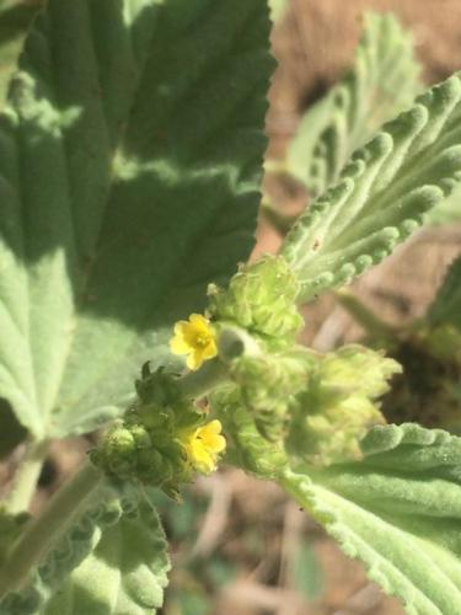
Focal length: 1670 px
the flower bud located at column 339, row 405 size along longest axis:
16 millimetres
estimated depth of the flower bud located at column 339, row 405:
204 millimetres
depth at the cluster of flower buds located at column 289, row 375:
205 millimetres
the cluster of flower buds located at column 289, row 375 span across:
19 millimetres
